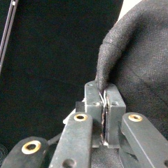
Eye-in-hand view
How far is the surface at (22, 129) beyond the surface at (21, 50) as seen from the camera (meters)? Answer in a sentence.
Along the depth axis, the surface at (22, 129) lies beyond the surface at (21, 50) by 0.18 meters.

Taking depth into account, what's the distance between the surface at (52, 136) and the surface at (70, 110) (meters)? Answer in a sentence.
From the surface at (52, 136) to the surface at (70, 110) it is 0.29 meters.

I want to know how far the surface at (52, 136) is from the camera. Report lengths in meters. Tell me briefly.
The scene depth at the surface at (52, 136) is 1.39 meters.

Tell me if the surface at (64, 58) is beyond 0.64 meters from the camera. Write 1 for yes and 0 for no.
1

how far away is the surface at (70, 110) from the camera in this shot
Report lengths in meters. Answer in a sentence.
The surface at (70, 110) has a depth from the camera of 1.38 meters.

